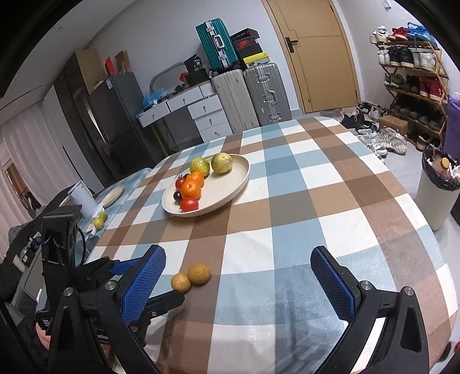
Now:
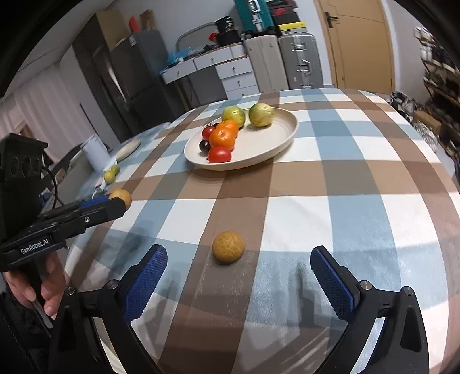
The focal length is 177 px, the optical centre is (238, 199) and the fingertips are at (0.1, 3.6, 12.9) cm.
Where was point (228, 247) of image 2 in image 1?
[199, 273]
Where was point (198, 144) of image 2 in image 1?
[172, 195]
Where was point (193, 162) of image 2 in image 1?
[169, 212]
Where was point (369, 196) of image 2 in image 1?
[307, 221]
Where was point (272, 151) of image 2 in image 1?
[229, 196]
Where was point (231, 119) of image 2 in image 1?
[197, 171]
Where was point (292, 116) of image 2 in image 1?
[246, 161]
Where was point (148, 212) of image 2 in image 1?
[138, 254]
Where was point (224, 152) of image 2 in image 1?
[192, 201]
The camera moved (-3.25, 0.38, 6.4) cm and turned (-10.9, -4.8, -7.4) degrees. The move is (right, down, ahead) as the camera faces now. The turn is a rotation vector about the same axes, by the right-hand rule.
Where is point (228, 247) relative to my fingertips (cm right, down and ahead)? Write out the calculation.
In image 1: (199, 273)
Lens distortion: too large to triangulate
Estimated depth ~ 14.2 cm
Right of the camera = (x - centre x) * depth / focal length = (228 - 238) * 14.2 / 177 = -0.8 cm
Down from the camera = (y - centre y) * depth / focal length = (247 - 199) * 14.2 / 177 = 3.9 cm
Offset = (right, down, depth) - fingertips = (-0.8, 3.9, 14.2) - (0.1, 3.6, 12.9) = (-0.9, 0.3, 1.3) cm
Is that point where the fingertips would close? maybe
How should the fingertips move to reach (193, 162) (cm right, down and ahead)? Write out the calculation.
In image 1: (169, 212)
Lens distortion: small
With the camera's turn undone = (169, 212) rotated by (10.9, 4.8, 7.4) degrees = (186, 170)
Disparity in y = 170 - 162 = 8 px, too small to triangulate
Estimated depth ~ 24.7 cm
Right of the camera ~ -6.5 cm
Down from the camera ~ -5.4 cm
Offset = (right, down, depth) - fingertips = (-6.5, -5.4, 24.7) - (0.1, 3.6, 12.9) = (-6.6, -9.0, 11.8) cm
Is that point where the fingertips would close? no
